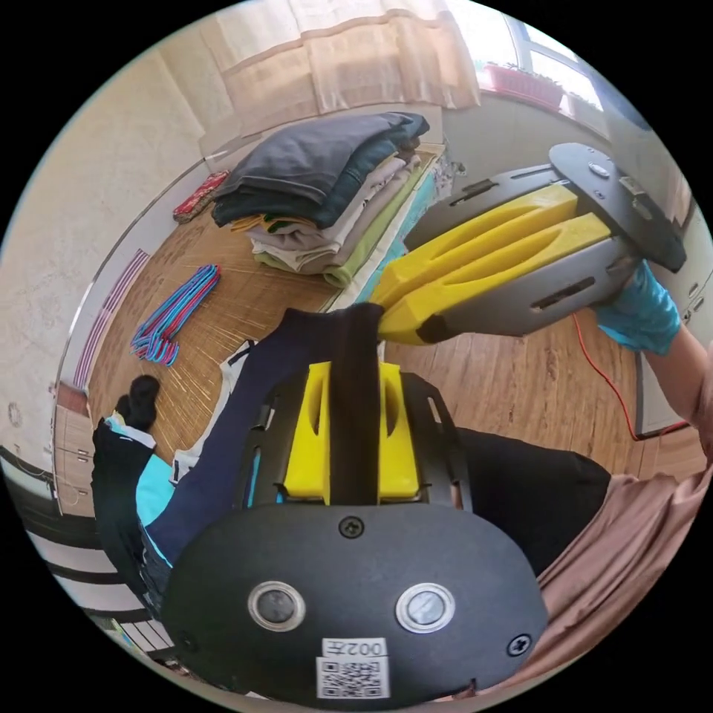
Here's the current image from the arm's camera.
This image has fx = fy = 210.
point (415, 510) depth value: 4.9 centimetres
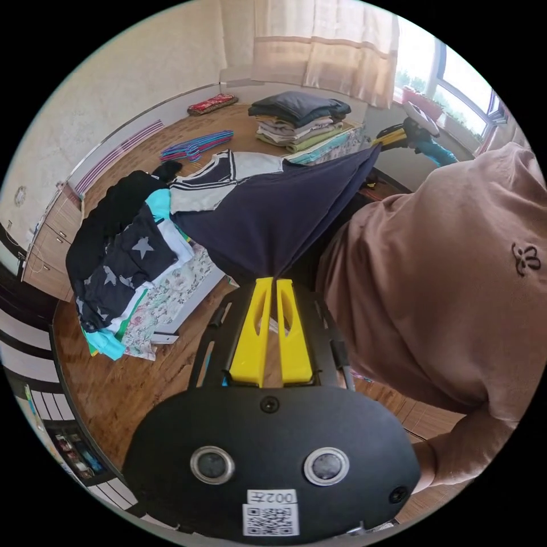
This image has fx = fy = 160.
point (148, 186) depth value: 52.8 centimetres
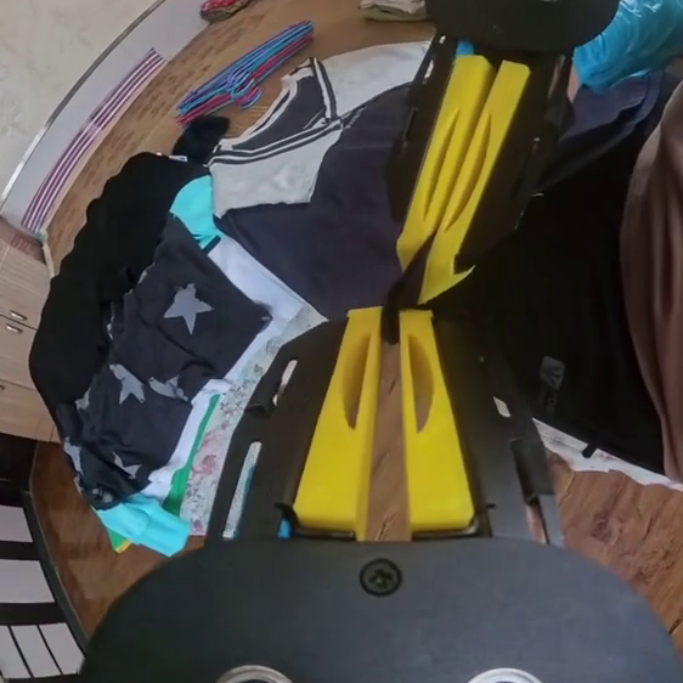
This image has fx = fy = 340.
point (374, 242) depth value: 42.1 centimetres
